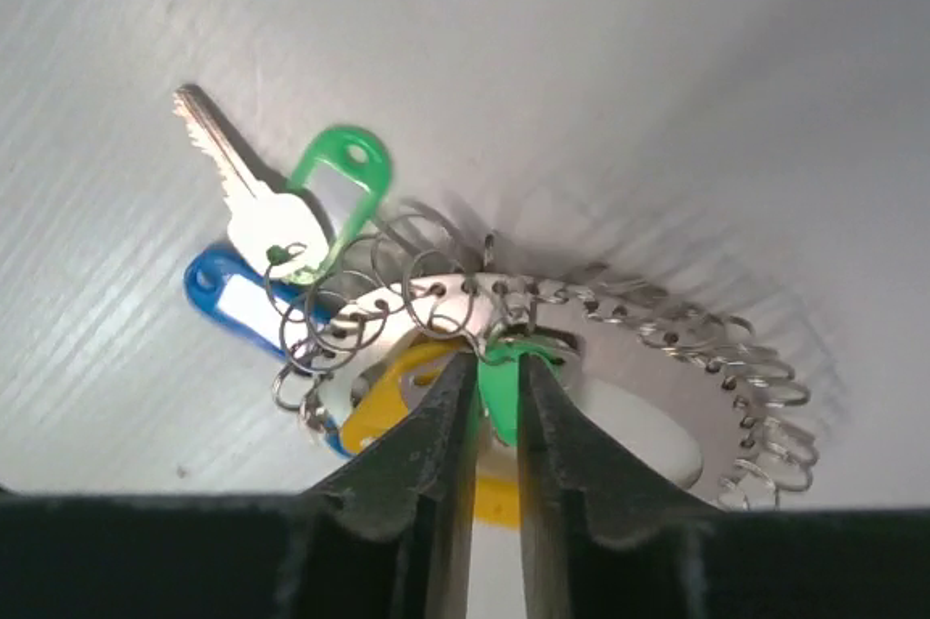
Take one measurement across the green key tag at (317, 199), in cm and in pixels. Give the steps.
Real size ≈ 2.2 cm
Endpoints: (288, 182), (362, 227)
Size in the image = sqrt((362 - 288)^2 + (227 - 182)^2) = 87 px
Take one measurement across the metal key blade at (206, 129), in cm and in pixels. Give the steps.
Real size ≈ 3.1 cm
Endpoints: (179, 87), (249, 196)
Size in the image = sqrt((249 - 179)^2 + (196 - 87)^2) = 130 px
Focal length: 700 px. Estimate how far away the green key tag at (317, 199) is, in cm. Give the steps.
Distance = focal length * real size / size in the image = 700 * 2.2 / 87 = 17.7 cm
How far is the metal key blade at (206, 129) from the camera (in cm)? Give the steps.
Distance = focal length * real size / size in the image = 700 * 3.1 / 130 = 16.7 cm
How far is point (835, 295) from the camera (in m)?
0.18
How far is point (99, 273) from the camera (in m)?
0.20
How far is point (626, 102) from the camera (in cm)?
16.2
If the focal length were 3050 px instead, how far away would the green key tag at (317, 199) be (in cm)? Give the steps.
Distance = focal length * real size / size in the image = 3050 * 2.2 / 87 = 77.1 cm
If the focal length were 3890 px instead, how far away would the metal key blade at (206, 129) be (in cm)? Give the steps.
Distance = focal length * real size / size in the image = 3890 * 3.1 / 130 = 92.8 cm
